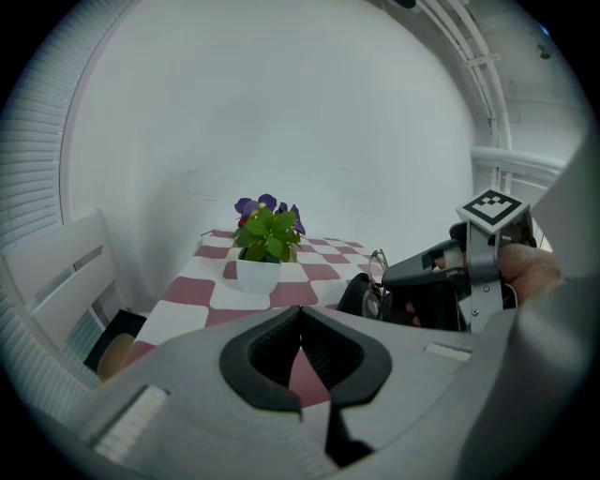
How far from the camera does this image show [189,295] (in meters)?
0.181

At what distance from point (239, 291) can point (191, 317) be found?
87 mm

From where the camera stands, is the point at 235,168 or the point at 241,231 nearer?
the point at 241,231

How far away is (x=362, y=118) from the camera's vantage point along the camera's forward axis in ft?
1.605

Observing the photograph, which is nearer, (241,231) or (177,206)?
(241,231)

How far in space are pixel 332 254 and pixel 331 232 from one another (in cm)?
20.0

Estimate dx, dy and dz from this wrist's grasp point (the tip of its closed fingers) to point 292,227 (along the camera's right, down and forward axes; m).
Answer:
(-0.019, -0.070, 0.086)

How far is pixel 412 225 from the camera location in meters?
0.811

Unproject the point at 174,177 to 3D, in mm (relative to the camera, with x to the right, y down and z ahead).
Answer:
(-442, -218, 382)

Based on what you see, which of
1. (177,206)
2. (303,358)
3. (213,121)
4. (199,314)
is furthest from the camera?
(177,206)

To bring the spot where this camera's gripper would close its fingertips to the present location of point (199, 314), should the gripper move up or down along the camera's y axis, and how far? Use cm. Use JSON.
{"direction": "down", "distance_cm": 5.0}

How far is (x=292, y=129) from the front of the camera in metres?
0.445

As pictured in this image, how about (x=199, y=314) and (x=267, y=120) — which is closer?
(x=199, y=314)

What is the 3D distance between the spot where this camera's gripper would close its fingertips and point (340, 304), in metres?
0.095

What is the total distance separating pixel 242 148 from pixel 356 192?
0.503m

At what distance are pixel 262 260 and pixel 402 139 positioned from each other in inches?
36.49

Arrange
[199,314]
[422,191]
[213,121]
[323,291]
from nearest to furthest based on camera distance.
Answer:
[199,314]
[323,291]
[213,121]
[422,191]

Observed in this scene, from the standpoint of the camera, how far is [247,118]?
15.34 inches

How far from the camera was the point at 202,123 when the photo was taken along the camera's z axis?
34.9cm

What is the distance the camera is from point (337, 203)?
0.594 metres

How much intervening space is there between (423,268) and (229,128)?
0.614m

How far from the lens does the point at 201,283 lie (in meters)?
0.213

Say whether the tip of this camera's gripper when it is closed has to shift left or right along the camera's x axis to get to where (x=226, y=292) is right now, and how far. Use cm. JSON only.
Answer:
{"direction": "left", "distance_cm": 13.0}

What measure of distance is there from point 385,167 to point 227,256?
784 millimetres

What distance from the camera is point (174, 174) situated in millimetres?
379

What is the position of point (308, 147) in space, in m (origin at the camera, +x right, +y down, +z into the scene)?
(0.035, -0.349, 0.484)

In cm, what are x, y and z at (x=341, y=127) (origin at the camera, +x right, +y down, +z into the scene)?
(17.4, -46.5, 48.4)
